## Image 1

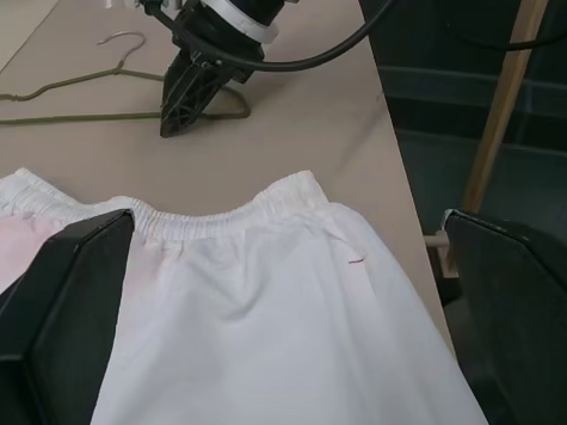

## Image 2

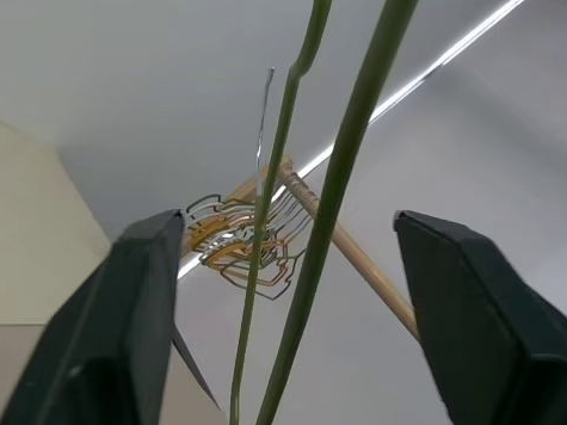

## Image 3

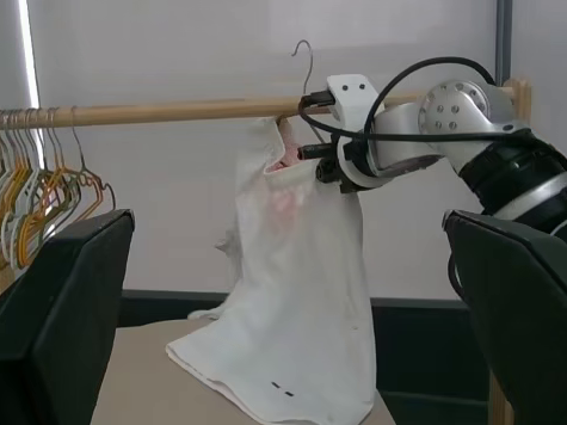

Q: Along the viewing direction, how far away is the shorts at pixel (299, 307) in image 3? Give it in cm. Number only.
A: 60.8
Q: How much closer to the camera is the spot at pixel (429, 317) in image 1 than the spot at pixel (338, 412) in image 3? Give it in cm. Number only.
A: 25.8
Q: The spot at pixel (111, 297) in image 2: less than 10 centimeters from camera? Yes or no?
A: Yes.
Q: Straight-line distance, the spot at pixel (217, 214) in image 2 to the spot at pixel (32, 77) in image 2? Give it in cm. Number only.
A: 34.4
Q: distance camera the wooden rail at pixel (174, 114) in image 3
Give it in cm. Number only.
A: 70.0
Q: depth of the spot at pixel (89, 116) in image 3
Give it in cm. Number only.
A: 66.2
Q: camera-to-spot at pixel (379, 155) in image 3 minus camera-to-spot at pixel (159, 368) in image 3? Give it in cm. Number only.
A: -16.0
